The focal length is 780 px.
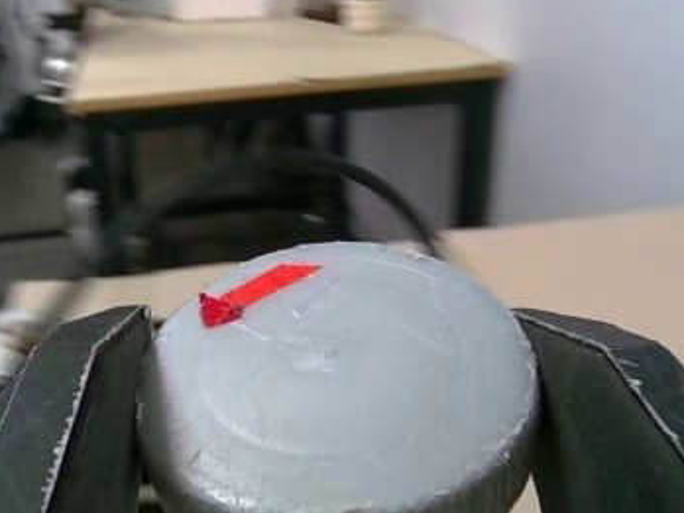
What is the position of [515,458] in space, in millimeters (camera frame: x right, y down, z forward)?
(18, 21, 84)

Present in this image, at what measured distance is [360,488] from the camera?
7.7 centimetres

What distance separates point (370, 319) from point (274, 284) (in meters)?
0.015

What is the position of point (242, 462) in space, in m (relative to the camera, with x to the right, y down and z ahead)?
(-0.010, 0.022, 0.081)

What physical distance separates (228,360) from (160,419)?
1.1 centimetres

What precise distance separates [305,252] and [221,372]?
26 millimetres

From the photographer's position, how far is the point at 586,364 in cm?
8.4

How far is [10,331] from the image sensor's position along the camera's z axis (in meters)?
0.328

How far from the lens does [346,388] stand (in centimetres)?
8.8

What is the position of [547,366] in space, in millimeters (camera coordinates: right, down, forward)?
(24, 13, 93)

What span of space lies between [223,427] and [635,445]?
42 mm

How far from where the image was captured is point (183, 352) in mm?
96

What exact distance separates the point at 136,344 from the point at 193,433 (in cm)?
1.6

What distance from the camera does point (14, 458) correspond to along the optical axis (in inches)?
2.51

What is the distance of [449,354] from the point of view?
0.305 ft

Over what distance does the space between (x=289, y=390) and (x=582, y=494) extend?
0.108ft

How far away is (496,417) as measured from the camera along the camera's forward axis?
85 mm

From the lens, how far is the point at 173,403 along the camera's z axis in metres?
0.089
